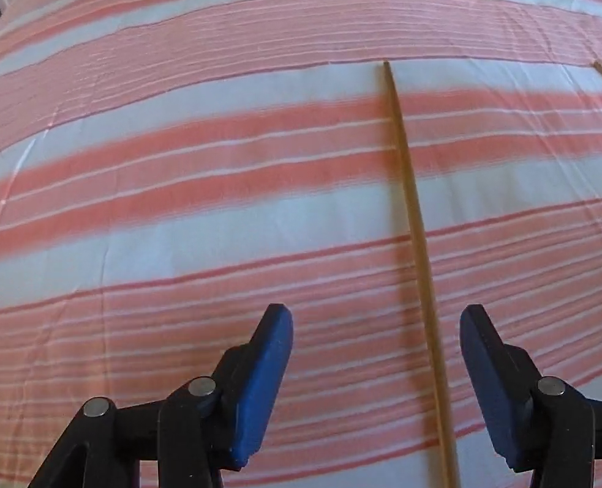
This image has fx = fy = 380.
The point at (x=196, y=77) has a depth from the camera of 19.3 centimetres.
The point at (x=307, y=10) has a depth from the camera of 21.6 centimetres.
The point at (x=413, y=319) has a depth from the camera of 13.7 centimetres.
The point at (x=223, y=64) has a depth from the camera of 19.7 centimetres.
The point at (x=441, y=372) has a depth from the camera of 12.7 centimetres.
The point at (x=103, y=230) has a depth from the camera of 15.8 centimetres.
